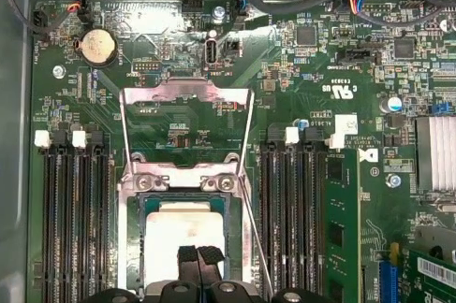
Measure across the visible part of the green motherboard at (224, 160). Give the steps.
True size ≈ 22.7 cm
Edges: (31, 160), (422, 161)
Size in the image = √((422 - 31)² + (161 - 160)²) = 391 px
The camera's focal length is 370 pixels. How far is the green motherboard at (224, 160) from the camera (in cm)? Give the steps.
Distance = focal length × true size / size in the image = 370 × 22.7 / 391 = 21.5 cm
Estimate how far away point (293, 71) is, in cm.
21.9
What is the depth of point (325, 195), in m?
0.20
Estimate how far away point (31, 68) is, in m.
0.22
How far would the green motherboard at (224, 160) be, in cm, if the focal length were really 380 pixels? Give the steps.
Distance = focal length × true size / size in the image = 380 × 22.7 / 391 = 22.1 cm
